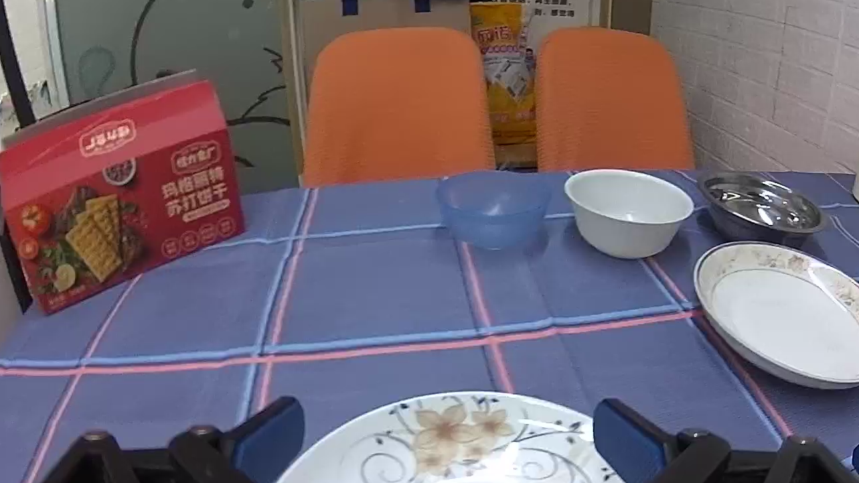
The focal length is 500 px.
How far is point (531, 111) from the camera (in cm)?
129.2
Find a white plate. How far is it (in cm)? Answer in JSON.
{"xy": [793, 314], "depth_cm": 32.8}
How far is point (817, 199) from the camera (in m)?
0.535
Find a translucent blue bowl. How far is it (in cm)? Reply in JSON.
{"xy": [506, 218], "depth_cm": 39.0}
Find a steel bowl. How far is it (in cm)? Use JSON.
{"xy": [757, 203], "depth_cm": 45.2}
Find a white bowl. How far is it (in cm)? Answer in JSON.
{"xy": [631, 221], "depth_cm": 36.5}
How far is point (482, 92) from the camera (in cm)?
89.3
